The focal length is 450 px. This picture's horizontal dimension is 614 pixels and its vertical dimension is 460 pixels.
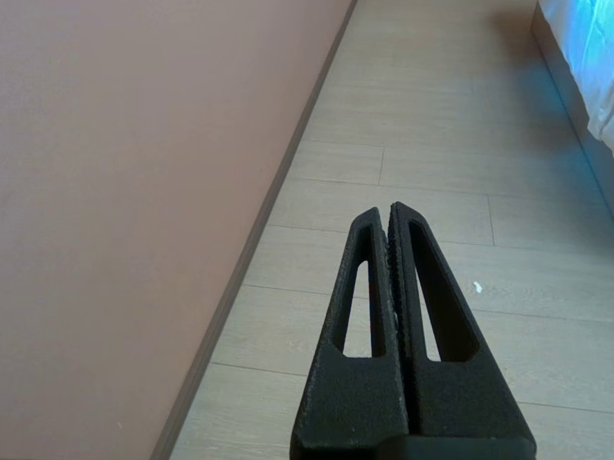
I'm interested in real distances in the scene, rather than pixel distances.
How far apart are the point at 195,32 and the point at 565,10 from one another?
91.9 cm

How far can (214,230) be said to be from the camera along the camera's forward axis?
0.854 meters

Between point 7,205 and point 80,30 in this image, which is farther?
point 80,30

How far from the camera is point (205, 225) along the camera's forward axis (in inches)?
31.92

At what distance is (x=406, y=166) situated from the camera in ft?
4.194

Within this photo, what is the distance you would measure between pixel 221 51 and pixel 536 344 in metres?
0.799

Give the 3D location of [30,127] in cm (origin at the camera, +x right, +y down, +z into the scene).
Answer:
(-24.3, -9.0, 42.2)

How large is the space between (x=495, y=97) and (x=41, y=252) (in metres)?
1.508

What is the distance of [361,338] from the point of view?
864 millimetres

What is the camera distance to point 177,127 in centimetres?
68.1

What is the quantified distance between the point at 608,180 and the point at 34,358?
1.239m

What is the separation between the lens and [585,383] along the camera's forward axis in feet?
2.504

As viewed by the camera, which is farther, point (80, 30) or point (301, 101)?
point (301, 101)

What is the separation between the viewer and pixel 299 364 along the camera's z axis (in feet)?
2.772

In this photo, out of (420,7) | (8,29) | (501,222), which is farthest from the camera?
(420,7)

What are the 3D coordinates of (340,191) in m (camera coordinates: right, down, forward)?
(0.094, -0.101, 1.212)

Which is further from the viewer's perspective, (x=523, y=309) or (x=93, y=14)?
(x=523, y=309)

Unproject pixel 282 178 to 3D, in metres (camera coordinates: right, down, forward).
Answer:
(-0.063, -0.139, 1.254)

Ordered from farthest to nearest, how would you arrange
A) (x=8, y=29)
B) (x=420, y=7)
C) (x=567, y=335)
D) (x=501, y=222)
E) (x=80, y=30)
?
(x=420, y=7), (x=501, y=222), (x=567, y=335), (x=80, y=30), (x=8, y=29)

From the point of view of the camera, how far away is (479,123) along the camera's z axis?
142.5 centimetres

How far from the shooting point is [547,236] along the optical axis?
103.5 cm

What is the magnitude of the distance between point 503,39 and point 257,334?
1.746 m

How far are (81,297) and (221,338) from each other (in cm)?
42.5
